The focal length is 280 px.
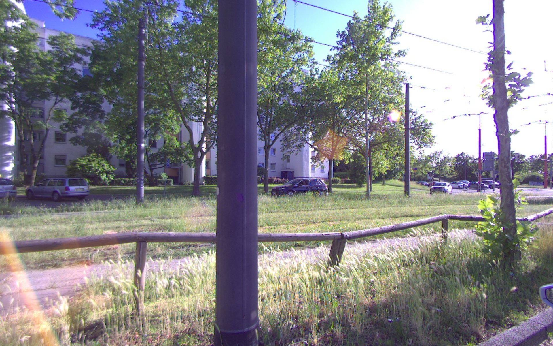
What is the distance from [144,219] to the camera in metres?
8.77

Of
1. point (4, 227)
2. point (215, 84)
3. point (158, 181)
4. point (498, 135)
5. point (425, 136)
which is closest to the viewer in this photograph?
point (215, 84)

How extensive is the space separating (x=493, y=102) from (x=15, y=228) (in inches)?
427

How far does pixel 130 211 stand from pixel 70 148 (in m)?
33.3

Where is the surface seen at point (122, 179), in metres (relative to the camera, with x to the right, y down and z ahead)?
(-19.04, 0.48, 34.58)

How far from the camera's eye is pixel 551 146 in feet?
78.4

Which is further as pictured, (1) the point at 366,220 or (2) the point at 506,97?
(1) the point at 366,220

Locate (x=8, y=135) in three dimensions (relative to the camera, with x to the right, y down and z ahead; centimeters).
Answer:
(-2817, -392, 2962)

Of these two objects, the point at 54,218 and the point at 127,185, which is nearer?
the point at 54,218

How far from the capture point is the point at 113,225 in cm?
791

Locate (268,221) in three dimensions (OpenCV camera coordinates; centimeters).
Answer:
(-30, 135, 853)

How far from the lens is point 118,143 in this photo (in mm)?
31600

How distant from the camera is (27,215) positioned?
341 inches

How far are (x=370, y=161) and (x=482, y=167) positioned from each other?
22.6 metres

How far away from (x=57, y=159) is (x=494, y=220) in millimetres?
43610

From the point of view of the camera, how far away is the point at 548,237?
5275 mm

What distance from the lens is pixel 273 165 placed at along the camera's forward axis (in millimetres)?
53652

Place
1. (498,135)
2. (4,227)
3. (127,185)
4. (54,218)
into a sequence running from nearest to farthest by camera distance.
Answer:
(498,135) < (4,227) < (54,218) < (127,185)

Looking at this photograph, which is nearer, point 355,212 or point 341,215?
point 341,215

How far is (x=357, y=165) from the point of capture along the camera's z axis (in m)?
49.9

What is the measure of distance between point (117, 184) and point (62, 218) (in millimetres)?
25058

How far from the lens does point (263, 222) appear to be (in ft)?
27.8

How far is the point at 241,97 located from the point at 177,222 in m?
6.55
